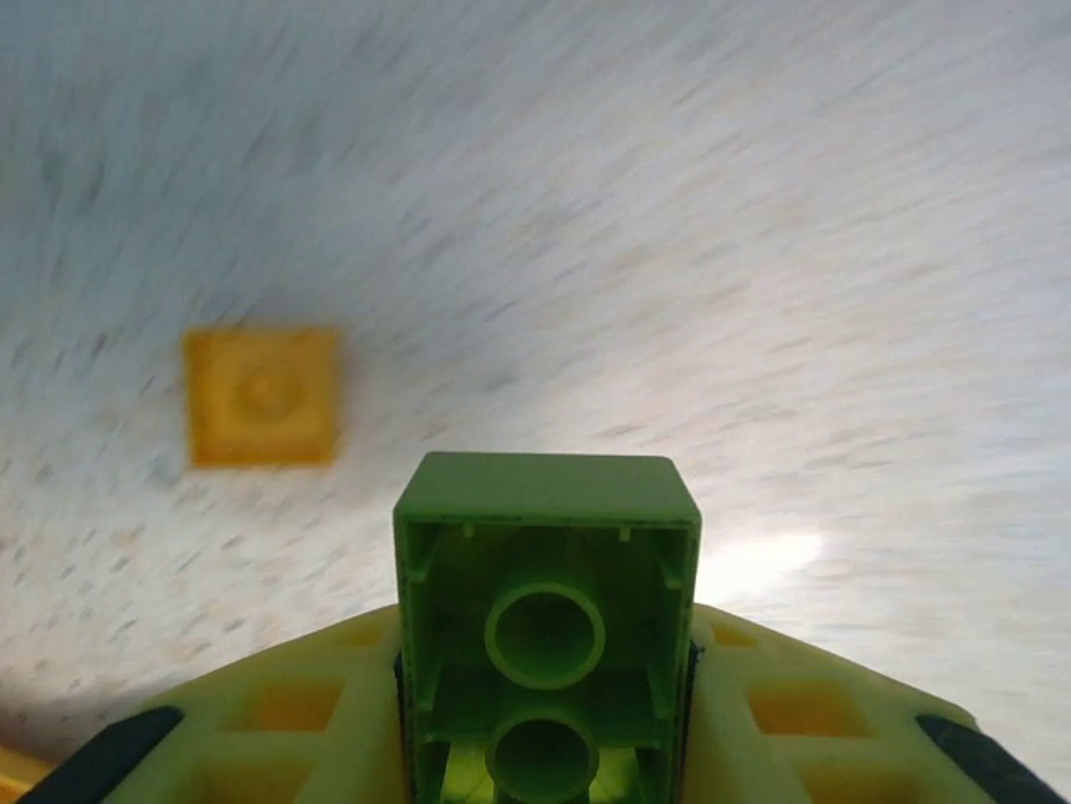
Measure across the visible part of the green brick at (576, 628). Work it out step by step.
Physical size ≈ 3.1 cm
Edge pixels: (404, 628), (686, 628)
Apparent size = 686 − 404 = 282 px
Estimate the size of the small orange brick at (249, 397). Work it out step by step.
Physical size ≈ 3.1 cm
Edge pixels: (188, 397), (337, 397)
Apparent size = 337 − 188 = 149 px
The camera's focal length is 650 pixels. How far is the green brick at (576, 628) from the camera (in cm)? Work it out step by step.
Depth = focal length × physical size / apparent size = 650 × 3.1 / 282 = 7.1 cm
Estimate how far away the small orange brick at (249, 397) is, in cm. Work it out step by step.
Depth = focal length × physical size / apparent size = 650 × 3.1 / 149 = 13.5 cm
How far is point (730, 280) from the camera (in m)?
0.168
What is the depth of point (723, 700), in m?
0.064
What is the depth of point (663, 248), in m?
0.164
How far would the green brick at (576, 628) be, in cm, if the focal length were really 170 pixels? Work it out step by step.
Depth = focal length × physical size / apparent size = 170 × 3.1 / 282 = 1.9 cm
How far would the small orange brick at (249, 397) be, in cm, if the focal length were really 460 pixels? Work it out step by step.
Depth = focal length × physical size / apparent size = 460 × 3.1 / 149 = 9.6 cm
